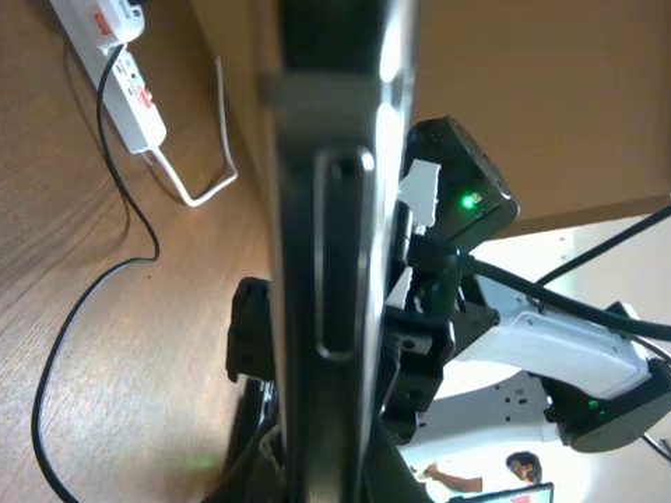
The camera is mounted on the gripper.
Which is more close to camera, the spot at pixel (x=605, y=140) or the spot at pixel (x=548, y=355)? The spot at pixel (x=548, y=355).
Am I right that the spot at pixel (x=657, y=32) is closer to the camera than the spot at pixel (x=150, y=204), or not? No.
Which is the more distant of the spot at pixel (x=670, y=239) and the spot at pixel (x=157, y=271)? The spot at pixel (x=670, y=239).
